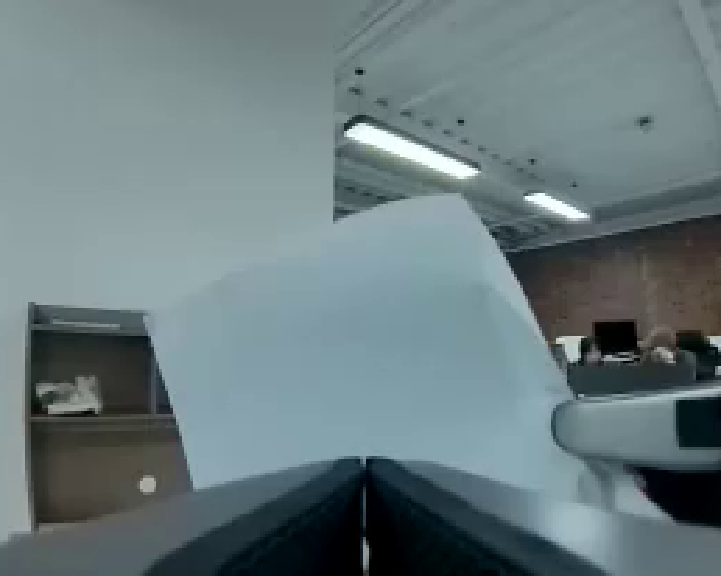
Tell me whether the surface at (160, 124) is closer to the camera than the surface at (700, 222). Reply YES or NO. YES.
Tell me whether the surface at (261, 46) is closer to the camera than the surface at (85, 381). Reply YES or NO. NO.
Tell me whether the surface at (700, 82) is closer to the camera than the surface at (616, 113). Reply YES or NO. YES.
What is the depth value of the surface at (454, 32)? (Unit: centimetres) It's roughly 192 centimetres from the lens.
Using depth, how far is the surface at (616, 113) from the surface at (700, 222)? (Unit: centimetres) Somewhere around 254 centimetres.
